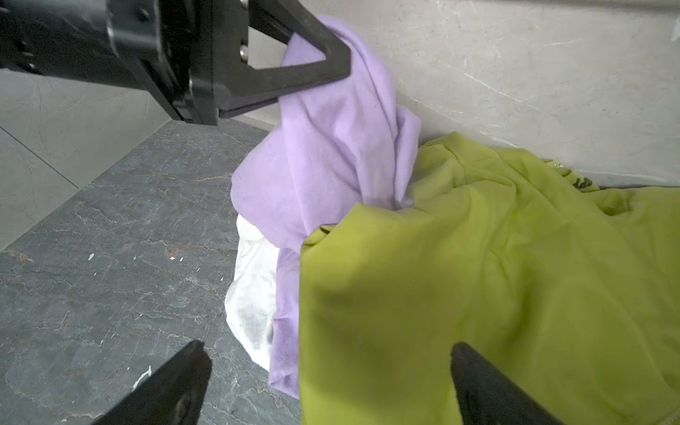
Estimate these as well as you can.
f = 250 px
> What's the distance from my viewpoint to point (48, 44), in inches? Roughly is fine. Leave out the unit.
3
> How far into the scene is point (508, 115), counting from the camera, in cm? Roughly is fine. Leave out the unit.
31
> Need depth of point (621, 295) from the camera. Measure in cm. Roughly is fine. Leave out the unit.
21
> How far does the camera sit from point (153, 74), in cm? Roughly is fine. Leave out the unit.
10
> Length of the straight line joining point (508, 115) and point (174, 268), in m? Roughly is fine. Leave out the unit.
0.47
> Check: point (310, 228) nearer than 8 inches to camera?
yes
